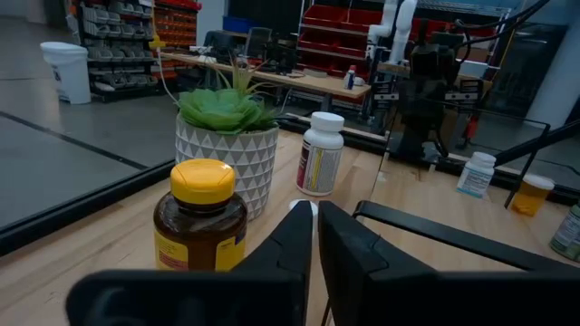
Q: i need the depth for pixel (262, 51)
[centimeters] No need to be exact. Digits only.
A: 324
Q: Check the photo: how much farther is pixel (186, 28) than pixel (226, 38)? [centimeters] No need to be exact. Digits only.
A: 114
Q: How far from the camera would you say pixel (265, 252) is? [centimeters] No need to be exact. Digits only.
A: 7
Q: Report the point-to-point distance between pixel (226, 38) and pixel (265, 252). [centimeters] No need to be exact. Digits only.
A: 370
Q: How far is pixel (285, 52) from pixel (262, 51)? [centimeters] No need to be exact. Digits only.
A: 42
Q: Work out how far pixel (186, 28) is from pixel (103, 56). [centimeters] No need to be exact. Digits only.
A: 142
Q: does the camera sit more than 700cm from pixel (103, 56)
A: no
